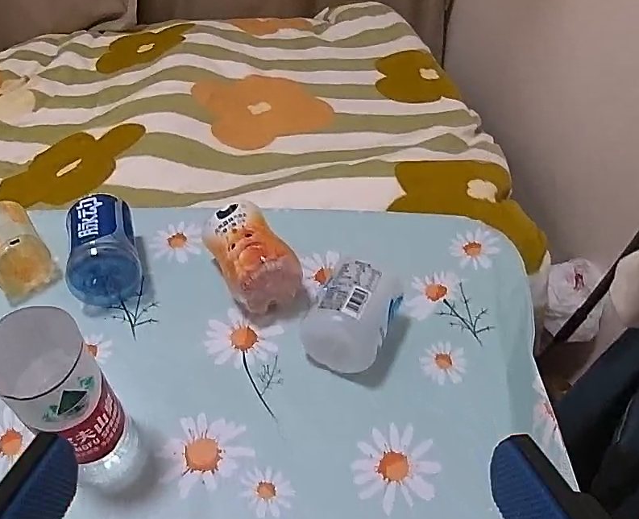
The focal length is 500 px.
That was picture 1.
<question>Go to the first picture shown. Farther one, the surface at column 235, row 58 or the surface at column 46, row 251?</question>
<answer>the surface at column 235, row 58</answer>
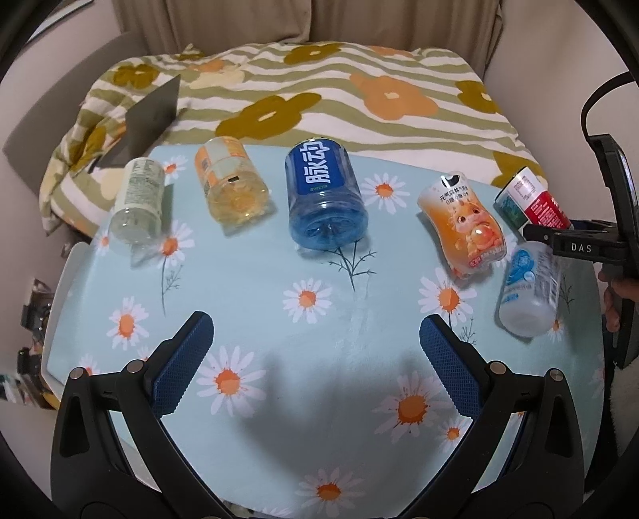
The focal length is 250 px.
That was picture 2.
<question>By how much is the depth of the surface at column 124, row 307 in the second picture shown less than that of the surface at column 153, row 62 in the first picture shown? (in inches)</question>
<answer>35.5 inches</answer>
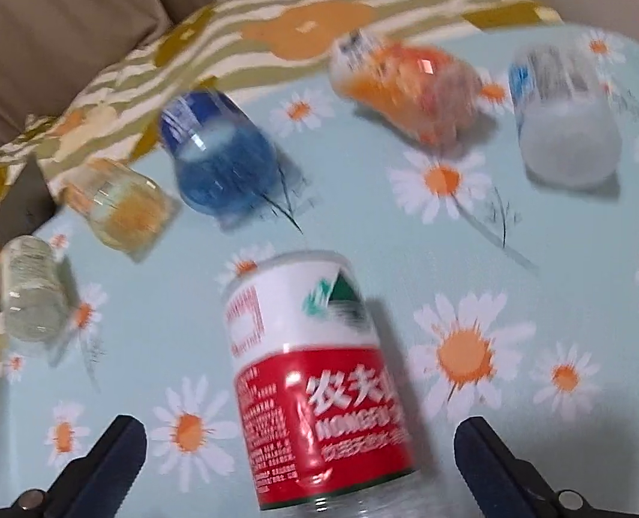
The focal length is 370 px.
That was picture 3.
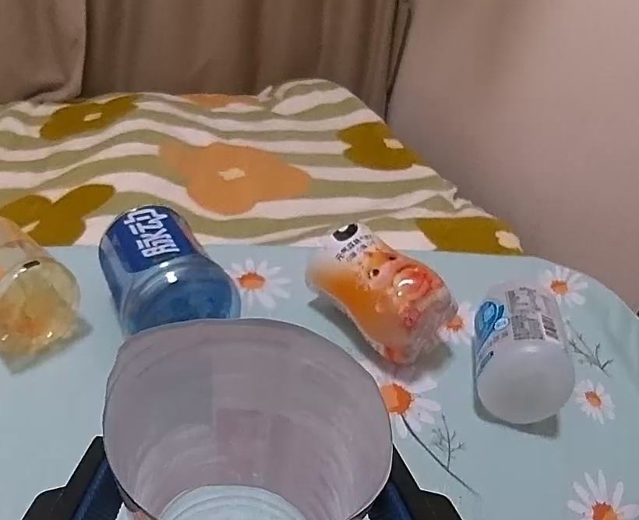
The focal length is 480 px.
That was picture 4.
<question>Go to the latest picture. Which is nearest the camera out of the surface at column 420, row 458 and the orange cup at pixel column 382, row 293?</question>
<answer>the surface at column 420, row 458</answer>
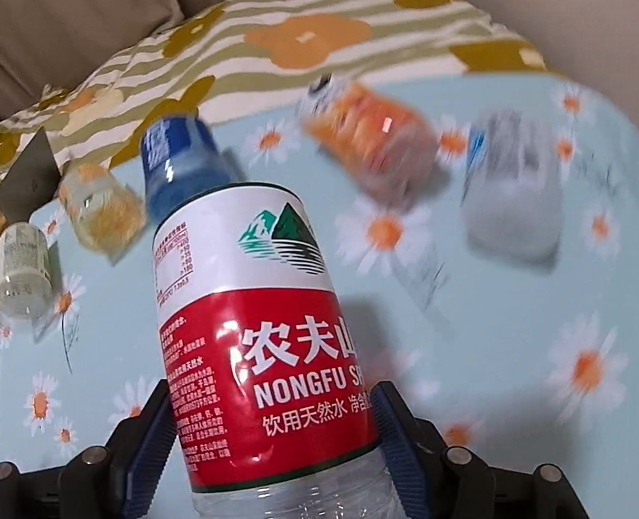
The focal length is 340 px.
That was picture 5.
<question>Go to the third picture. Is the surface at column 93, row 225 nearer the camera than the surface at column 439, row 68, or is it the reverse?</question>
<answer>the surface at column 439, row 68</answer>
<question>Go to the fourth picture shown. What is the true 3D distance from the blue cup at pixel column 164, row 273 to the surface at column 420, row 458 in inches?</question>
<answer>6.5 inches</answer>
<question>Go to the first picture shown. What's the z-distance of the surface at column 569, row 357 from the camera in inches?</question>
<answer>34.4 inches</answer>
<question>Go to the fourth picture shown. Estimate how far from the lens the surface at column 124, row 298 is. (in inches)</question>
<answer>9.4 inches</answer>
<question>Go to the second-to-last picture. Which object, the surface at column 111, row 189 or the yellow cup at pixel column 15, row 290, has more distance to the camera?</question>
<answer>the surface at column 111, row 189</answer>
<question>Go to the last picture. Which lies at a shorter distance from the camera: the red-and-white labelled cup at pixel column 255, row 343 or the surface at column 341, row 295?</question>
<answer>the red-and-white labelled cup at pixel column 255, row 343</answer>
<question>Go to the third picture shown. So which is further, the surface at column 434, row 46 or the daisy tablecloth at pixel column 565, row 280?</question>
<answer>the surface at column 434, row 46</answer>
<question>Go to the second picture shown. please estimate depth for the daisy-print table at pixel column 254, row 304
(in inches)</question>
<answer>8.1 inches</answer>
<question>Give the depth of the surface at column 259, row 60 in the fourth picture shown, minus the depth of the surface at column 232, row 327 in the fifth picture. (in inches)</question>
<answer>55.7 inches</answer>
